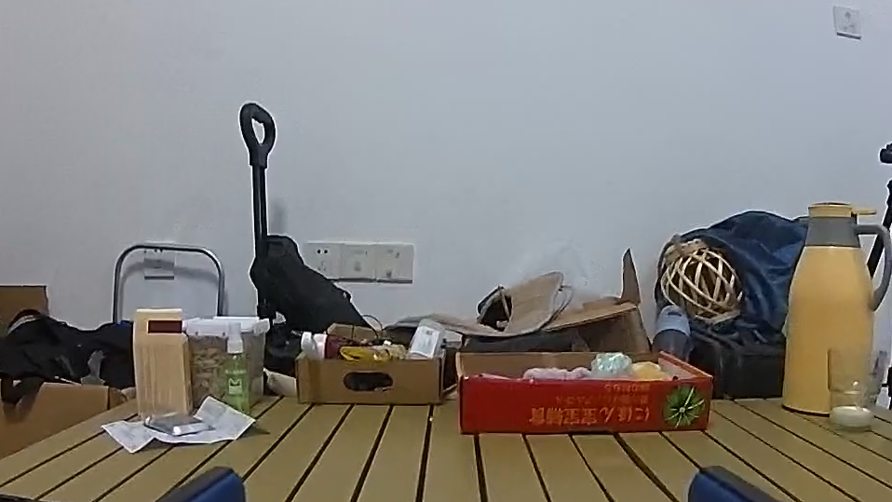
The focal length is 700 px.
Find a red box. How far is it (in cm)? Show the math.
Pixel: (495, 405)
Opposite edges: (459, 393), (711, 393)
Apparent size = 711 - 459 = 252 px
Physical size: about 32.5 cm
Depth = focal length * physical size / apparent size = 700 * 32.5 / 252 = 90.3 cm
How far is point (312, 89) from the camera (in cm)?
158.9
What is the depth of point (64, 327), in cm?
120.1
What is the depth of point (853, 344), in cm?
89.3
